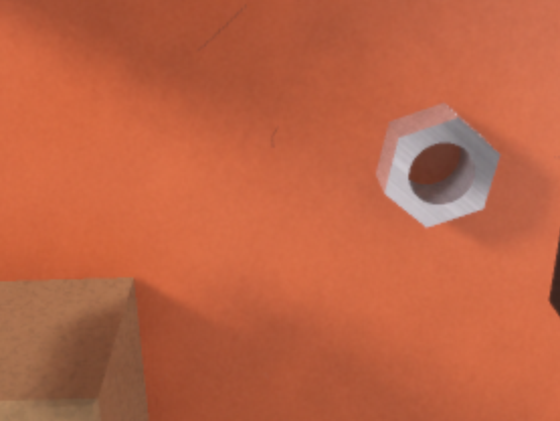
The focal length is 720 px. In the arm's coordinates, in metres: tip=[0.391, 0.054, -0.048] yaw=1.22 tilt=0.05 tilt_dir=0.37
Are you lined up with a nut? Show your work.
Nut: at (453, 187)
Going straight down, the gripper lands at: (262, 181)
Error right in the picture ≈ 0.037 m
Error up in the picture ≈ 0.001 m
Picture right, in the arm's axes = (cos(yaw), sin(yaw)) = (cos(1.22), sin(1.22)) = (0.344, 0.939)
Picture up, in the arm's axes = (-sin(yaw), cos(yaw)) = (-0.939, 0.344)
Move = error right × picture right + error up × picture up = 0.037 × (0.344, 0.939) + 0.001 × (-0.939, 0.344) = (0.012, 0.035) m
Target = tip + move = (0.391, 0.054) + (0.012, 0.035) = (0.403, 0.089) m
Length of the move = √(0.012² + 0.035²) = 0.037 m
Lined up (within 0.02 m)? 0.037 ≥ 0.02, so no
